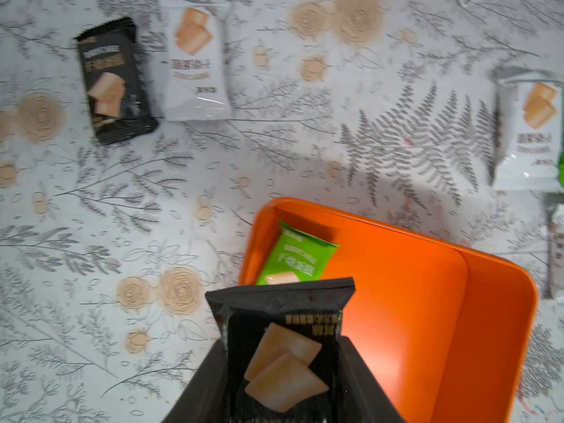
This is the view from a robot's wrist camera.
If the white packet at [529, 94] got shoved away from the black packet at [123, 119], would it move to the right from the camera's view?
Answer: yes
Panning which way, right or left, would carry the white packet at [529, 94] out of view before it ever reaches the centre?
Answer: left
